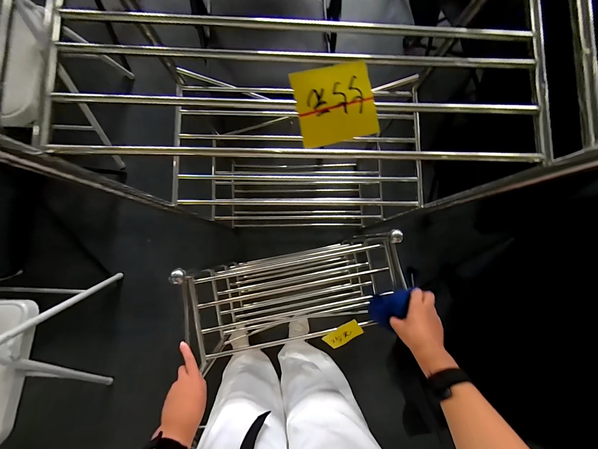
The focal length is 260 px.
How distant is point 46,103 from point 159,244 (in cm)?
92.8

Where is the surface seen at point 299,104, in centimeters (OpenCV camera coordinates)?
(0.0, -13.8, 29.6)

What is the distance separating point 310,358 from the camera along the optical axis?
1.008m

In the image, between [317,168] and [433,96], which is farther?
[317,168]

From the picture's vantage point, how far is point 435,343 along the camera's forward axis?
1.502ft

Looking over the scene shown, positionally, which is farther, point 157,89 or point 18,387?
point 157,89

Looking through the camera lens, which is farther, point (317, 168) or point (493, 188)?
point (317, 168)

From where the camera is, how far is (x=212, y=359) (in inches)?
25.10

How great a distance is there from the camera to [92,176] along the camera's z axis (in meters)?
0.345

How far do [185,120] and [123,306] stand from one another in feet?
2.945

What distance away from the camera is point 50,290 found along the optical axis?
42.83 inches

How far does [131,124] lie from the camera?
1.218 metres

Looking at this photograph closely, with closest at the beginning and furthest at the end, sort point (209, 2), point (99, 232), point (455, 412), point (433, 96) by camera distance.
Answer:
point (455, 412) → point (209, 2) → point (433, 96) → point (99, 232)

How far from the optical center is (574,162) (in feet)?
0.890

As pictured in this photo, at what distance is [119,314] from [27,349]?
0.419 m

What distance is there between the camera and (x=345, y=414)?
58.5 cm

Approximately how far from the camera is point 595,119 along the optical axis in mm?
259

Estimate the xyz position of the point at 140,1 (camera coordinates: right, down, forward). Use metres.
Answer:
(-0.753, -1.060, 1.227)

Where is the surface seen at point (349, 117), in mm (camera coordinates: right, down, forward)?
(59, -126, 305)

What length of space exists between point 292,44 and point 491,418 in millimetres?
1023

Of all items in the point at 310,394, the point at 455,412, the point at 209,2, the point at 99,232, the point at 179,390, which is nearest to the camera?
the point at 455,412

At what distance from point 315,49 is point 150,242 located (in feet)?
3.275

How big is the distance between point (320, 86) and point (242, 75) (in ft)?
2.005
